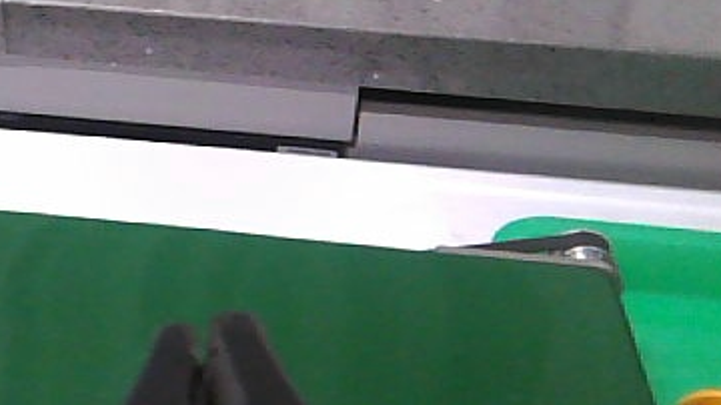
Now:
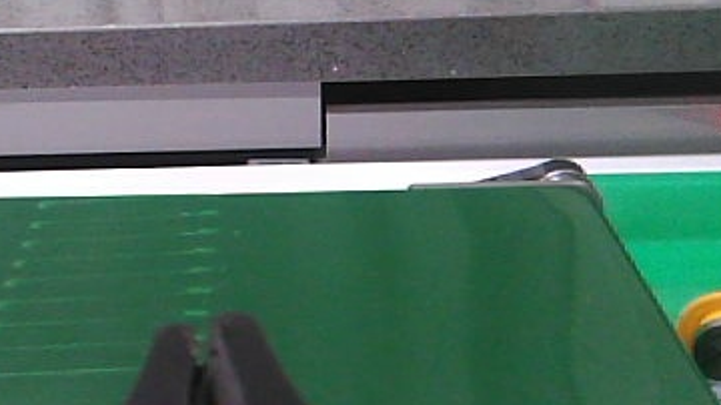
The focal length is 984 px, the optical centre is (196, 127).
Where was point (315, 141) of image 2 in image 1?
[346, 135]
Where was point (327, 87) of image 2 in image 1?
[365, 91]
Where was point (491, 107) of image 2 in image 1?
[526, 124]
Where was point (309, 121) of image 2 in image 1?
[342, 116]
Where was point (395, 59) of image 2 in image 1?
[437, 73]
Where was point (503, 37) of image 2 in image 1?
[549, 65]
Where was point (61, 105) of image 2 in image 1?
[100, 76]
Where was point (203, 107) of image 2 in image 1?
[240, 93]
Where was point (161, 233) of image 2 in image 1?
[193, 277]
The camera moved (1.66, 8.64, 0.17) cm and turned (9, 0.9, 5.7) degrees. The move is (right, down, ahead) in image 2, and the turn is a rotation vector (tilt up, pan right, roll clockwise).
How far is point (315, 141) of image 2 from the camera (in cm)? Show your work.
In image 1: (346, 135)
Lens distortion: small
Without the rotation = (346, 135) rotated by (-9, -0.9, -5.7) degrees = (340, 276)
Disparity in y = 276 - 141 = 135 px
Pixels from centre = 276 - 127 = 149 px
Depth = (focal length × move down - pixels from centre × move ahead) / disparity = (984 × 8.64 - 149 × 0.17) / 135 = (8501.76 - 25.33) / 135 = 8476.43 / 135 = 62.8 cm
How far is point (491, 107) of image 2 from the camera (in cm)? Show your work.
In image 1: (526, 124)
Lens distortion: small
Without the rotation = (526, 124) rotated by (-9, -0.9, -5.7) degrees = (518, 247)
Disparity in y = 247 - 107 = 140 px
Pixels from centre = 247 - 127 = 120 px
Depth = (focal length × move down - pixels from centre × move ahead) / disparity = (984 × 8.64 - 120 × 0.17) / 140 = (8501.76 - 20.4) / 140 = 8481.36 / 140 = 60.6 cm
